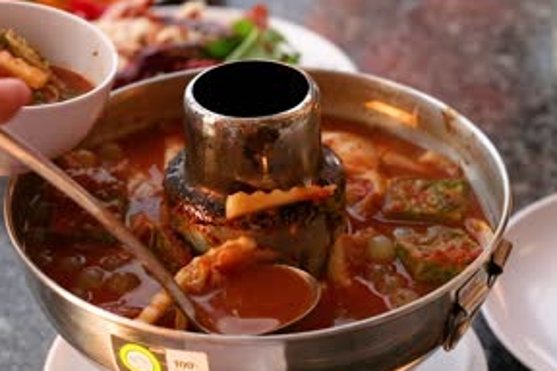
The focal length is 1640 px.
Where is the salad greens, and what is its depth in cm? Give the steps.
Position in the image: (252, 45)
Edges: (207, 43), (298, 53)
Span in the image = sqrt((298 - 207)^2 + (53 - 43)^2) = 92 px
Real span: about 5.8 cm
Depth = focal length * real span / span in the image = 1640 * 5.8 / 92 = 103.4 cm
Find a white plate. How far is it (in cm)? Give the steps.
Position in the image: (293, 35)
Edges: (157, 6), (354, 66)
Span in the image = sqrt((354 - 157)^2 + (66 - 6)^2) = 206 px
Real span: about 13.1 cm
Depth = focal length * real span / span in the image = 1640 * 13.1 / 206 = 104.3 cm
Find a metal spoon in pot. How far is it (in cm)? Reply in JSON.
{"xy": [138, 246], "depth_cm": 67.0}
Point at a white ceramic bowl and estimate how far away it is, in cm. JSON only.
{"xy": [53, 45], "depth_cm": 75.6}
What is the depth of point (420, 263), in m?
0.705
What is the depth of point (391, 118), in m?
0.781
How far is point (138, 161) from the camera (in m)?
0.792
